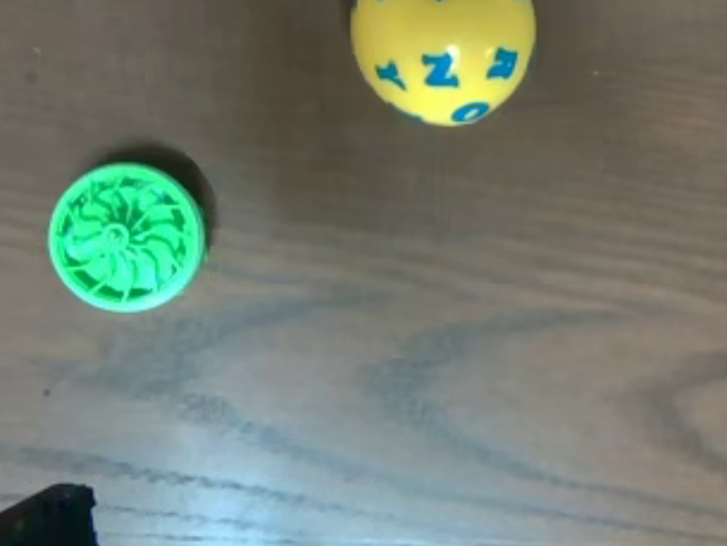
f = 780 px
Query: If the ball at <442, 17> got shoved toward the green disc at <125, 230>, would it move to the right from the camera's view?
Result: no
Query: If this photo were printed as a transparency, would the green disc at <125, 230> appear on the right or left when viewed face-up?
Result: left
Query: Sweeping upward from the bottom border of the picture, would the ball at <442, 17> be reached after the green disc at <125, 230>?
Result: yes
